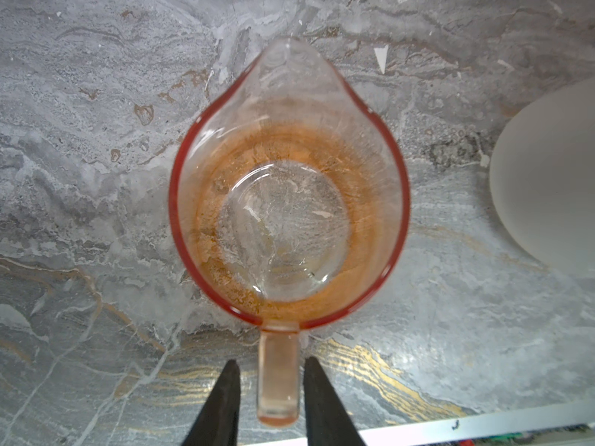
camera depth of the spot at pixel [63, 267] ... 14.9 cm
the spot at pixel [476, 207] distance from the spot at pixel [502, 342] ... 7.8 cm
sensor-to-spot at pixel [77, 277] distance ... 14.9 cm
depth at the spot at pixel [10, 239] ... 14.8 cm
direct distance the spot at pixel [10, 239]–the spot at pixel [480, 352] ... 31.0 cm
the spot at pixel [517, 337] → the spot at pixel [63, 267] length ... 29.0 cm
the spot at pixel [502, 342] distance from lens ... 16.5 cm
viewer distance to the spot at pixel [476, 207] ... 17.4 cm
